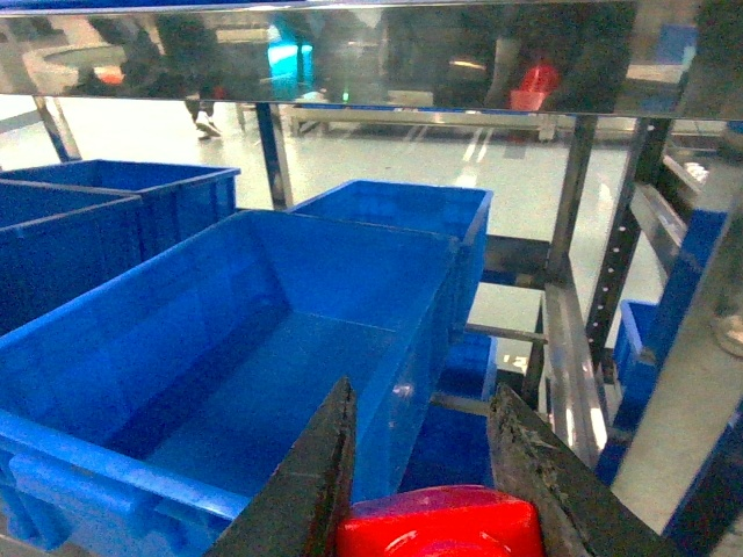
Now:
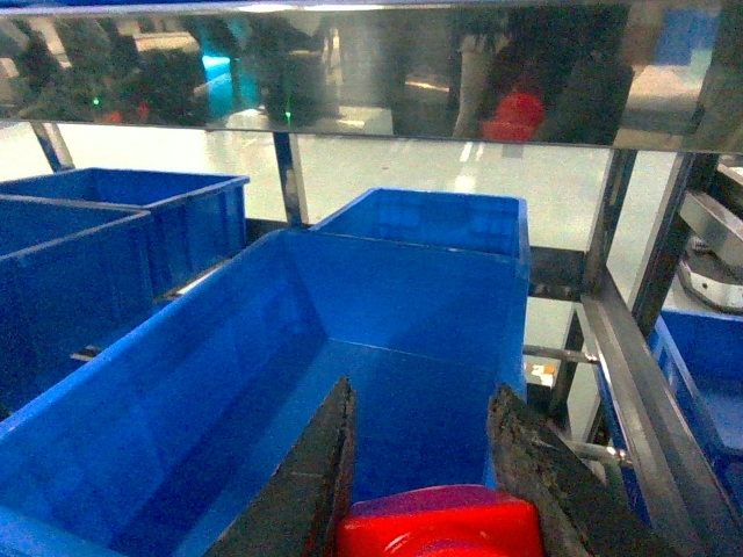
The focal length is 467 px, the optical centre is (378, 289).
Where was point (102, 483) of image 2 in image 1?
[71, 410]
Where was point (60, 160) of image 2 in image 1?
[68, 153]
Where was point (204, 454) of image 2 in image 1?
[168, 400]
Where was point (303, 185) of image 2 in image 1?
[289, 176]
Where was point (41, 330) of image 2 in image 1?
[35, 294]
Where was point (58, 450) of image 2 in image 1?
[32, 375]
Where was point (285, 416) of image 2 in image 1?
[243, 372]
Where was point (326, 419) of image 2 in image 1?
on the gripper
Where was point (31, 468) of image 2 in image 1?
[8, 385]
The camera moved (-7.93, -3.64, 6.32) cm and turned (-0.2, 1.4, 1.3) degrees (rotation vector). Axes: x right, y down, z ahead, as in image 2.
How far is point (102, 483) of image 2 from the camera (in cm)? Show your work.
Same point in image 1: (71, 410)
Lens distortion: small
Corrected for the turn = (71, 410) rotated by (0.2, -1.4, -1.3) degrees = (58, 417)
Disparity in y = 417 - 483 = -66 px
Pixels from centre = 417 - 289 = 128 px
Depth = (focal length * move down - pixels from centre * move ahead) / disparity = (467 * (-3.64) - 128 * 6.32) / (-66) = (-1699.88 - 808.96) / (-66) = -2508.84 / (-66) = 38.0 cm
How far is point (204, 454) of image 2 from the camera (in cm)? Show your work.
Same point in image 1: (168, 400)
Lens distortion: small
Corrected for the turn = (168, 400) rotated by (0.2, -1.4, -1.3) degrees = (157, 404)
Disparity in y = 404 - 454 = -50 px
Pixels from centre = 404 - 289 = 115 px
Depth = (focal length * move down - pixels from centre * move ahead) / disparity = (467 * (-3.64) - 115 * 6.32) / (-50) = (-1699.88 - 726.8) / (-50) = -2426.68 / (-50) = 48.5 cm
